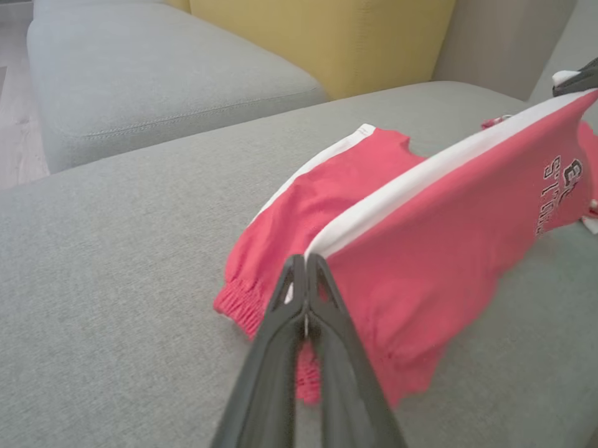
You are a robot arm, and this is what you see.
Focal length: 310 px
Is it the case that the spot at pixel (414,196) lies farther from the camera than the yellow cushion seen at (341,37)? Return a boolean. False
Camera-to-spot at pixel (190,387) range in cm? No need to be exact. About 18 cm
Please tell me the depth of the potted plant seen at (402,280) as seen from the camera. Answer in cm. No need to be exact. I can't spot any potted plant.
